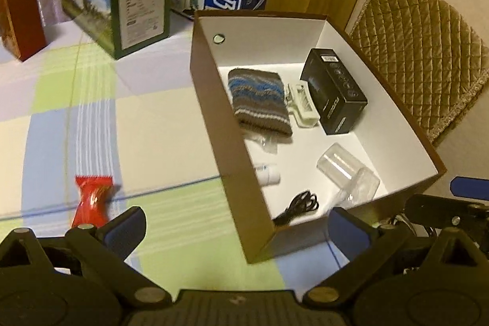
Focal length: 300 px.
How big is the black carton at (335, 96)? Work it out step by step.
Real size ≈ 14.3 cm
Opposite edges: (312, 48), (351, 128)
Apparent size = √((351 − 312)² + (128 − 48)²) = 89 px
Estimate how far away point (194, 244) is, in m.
0.319
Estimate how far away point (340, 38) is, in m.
0.461
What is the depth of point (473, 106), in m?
0.569
